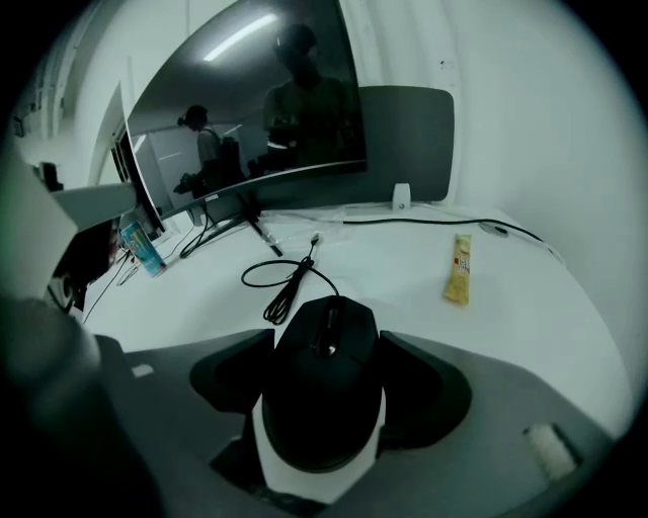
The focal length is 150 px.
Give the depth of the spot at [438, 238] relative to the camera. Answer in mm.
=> It's 219 mm away.
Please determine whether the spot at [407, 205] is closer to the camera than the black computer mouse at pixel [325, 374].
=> No
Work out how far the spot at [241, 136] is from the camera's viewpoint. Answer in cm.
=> About 18.8 cm from the camera.
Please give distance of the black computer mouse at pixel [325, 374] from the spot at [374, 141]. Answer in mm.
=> My estimate is 354 mm.
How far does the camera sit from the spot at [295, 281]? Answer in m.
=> Depth: 0.185 m.
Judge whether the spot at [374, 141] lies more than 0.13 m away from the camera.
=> Yes
